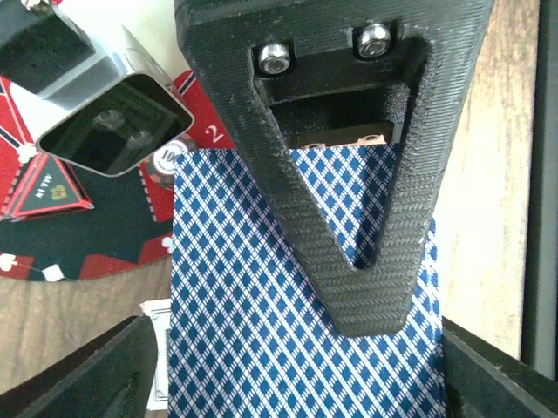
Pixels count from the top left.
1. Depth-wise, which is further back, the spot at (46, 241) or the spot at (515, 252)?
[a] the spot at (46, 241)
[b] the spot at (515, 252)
a
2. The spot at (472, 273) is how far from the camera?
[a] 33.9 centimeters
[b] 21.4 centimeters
b
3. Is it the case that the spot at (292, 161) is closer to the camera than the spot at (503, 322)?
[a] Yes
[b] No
a
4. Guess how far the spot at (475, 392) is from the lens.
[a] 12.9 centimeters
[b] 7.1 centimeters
b
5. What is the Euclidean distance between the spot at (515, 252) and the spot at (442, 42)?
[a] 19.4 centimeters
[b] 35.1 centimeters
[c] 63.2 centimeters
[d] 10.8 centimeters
a
